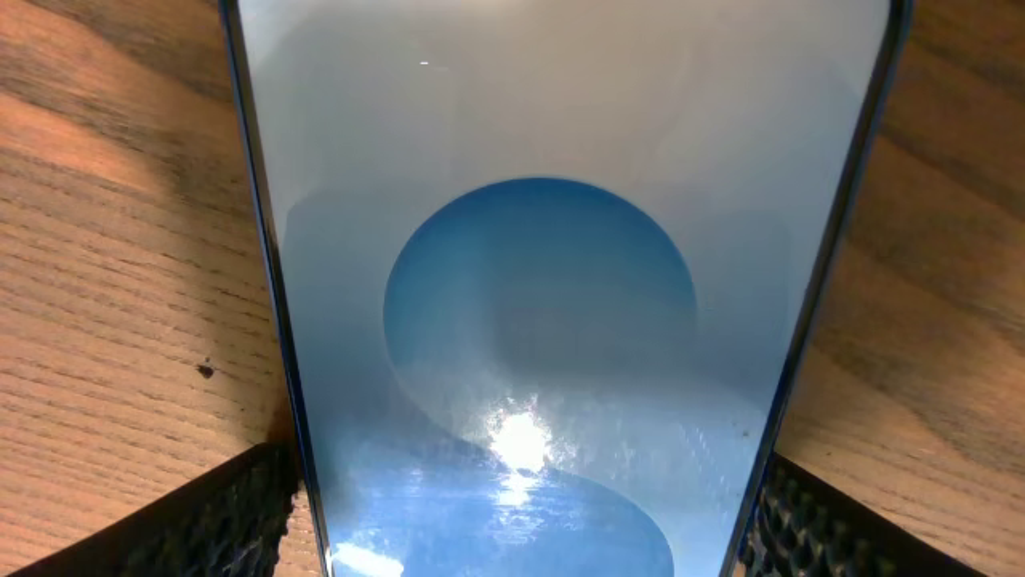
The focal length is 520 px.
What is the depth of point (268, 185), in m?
0.069
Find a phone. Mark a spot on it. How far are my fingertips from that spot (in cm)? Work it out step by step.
Where the fingertips would meet: pixel (511, 473), depth ≈ 9.5 cm
Phone: pixel (553, 170), depth ≈ 6.7 cm
Forward = object depth − fingertip depth = 6.7 − 9.5 = -2.8 cm
Right of the fingertips ≈ 0.6 cm
Down from the fingertips ≈ -4.9 cm
Total distance = √(forward² + right² + down²) = √((-2.8)² + 0.6² + (-4.9)²) = 5.7 cm
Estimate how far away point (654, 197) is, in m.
0.069
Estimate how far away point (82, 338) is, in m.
0.086
